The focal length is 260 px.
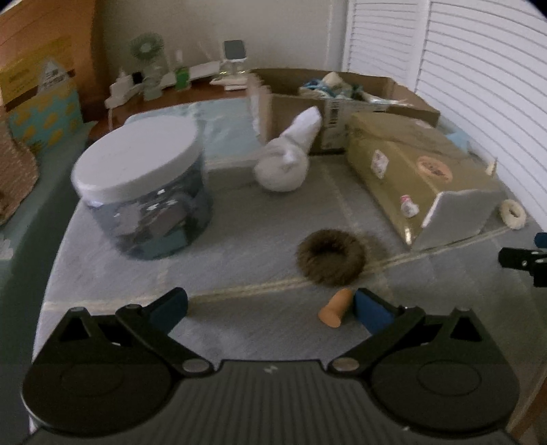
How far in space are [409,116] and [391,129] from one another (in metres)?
0.080

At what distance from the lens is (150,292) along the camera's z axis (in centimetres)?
15.4

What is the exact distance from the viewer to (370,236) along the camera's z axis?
0.188m

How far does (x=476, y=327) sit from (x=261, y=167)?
186 mm

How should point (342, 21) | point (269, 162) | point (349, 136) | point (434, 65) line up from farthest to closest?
point (342, 21) > point (434, 65) > point (349, 136) > point (269, 162)

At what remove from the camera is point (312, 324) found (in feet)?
0.464

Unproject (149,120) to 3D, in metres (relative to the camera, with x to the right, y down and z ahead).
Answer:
(-0.099, -0.090, 0.180)

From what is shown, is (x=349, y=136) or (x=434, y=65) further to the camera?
(x=434, y=65)

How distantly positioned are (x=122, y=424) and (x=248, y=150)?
271mm

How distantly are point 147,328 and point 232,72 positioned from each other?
79.0 cm

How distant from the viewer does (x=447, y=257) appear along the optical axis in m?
0.171

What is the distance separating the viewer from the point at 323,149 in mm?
264

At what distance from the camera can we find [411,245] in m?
0.169

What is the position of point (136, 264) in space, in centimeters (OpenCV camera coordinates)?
(-9.9, 2.5, 16.9)

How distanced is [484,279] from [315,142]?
0.214m

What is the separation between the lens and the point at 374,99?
32.4 cm

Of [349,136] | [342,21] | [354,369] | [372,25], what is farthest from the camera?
[342,21]

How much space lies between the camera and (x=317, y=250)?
0.171 metres

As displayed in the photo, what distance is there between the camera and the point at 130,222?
147 millimetres

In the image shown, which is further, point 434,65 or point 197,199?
point 434,65

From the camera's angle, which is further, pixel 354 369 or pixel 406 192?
pixel 406 192

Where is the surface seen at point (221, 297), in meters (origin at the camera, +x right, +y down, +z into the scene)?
(-0.031, 0.042, 0.154)

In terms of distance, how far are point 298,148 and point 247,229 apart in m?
0.081
